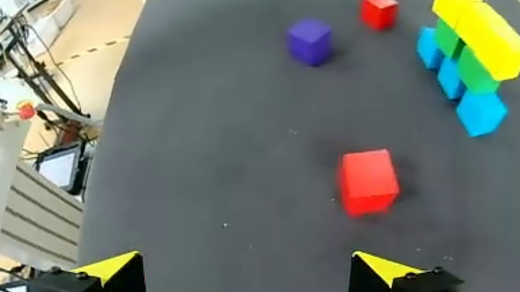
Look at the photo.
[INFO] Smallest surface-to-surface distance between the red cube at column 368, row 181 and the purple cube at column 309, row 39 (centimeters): 12
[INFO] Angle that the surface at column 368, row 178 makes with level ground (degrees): 0
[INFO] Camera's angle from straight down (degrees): 34
